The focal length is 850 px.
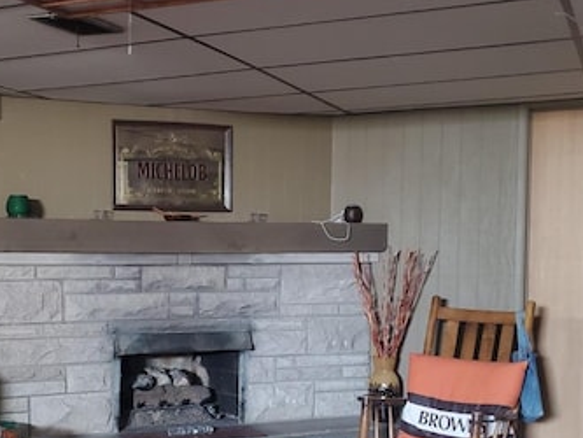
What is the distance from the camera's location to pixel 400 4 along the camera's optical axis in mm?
2572

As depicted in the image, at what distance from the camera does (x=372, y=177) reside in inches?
188

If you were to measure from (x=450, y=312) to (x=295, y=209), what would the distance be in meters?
1.01

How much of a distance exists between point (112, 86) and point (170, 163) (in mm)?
737

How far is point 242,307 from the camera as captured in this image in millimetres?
4366

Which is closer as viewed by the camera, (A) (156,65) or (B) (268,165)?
(A) (156,65)

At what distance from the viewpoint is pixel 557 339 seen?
4455 mm

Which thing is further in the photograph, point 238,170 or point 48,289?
point 238,170

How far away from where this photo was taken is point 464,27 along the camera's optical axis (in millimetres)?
2866

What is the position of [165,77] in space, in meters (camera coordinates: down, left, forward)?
(-0.60, 0.54, 3.63)

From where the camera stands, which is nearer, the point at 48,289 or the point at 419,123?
the point at 48,289

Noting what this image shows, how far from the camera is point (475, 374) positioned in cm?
403

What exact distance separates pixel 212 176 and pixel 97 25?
1870 mm

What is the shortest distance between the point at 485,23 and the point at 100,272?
2.14 meters

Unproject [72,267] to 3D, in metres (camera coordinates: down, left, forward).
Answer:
(0.23, 1.04, 3.97)

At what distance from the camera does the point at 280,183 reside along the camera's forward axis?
4731 millimetres

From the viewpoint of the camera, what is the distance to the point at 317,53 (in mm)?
3212

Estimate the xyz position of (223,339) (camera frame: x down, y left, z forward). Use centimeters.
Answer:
(61, 35, 430)

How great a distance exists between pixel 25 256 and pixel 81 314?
391mm

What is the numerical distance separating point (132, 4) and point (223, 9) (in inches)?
12.1

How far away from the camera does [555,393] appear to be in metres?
4.44
